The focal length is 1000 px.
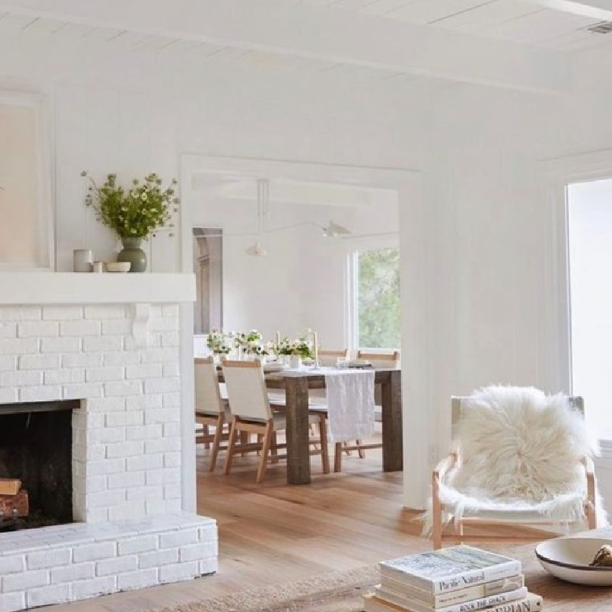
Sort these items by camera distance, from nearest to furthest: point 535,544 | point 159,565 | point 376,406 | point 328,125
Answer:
1. point 535,544
2. point 159,565
3. point 328,125
4. point 376,406

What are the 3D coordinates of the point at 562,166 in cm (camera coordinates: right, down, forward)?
(133, -73, 518)

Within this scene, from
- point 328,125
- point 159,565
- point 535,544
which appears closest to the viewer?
point 535,544

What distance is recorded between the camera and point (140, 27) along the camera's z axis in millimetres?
3864

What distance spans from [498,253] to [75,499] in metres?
2.62

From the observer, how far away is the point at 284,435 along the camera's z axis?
30.0ft

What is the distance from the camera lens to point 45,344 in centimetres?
439

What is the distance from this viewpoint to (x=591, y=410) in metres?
5.20

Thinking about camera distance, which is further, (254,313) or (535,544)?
(254,313)

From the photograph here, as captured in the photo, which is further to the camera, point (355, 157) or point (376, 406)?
point (376, 406)

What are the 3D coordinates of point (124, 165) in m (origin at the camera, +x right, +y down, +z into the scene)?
(-0.87, -0.67, 4.77)

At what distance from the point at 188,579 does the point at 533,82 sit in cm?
291

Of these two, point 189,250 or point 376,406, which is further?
point 376,406

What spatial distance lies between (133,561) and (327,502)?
6.65 feet

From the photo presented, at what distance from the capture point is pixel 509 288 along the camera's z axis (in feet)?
18.0

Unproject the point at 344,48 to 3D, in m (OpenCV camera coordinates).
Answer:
(0.17, -1.12, 4.34)

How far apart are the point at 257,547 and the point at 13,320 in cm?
165

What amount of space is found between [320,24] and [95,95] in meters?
1.16

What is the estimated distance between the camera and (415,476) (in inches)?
233

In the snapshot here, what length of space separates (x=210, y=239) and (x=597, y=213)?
212 inches

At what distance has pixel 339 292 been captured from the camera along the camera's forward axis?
1034 cm

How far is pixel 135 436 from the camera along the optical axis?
4635mm

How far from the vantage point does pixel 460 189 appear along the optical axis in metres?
5.78
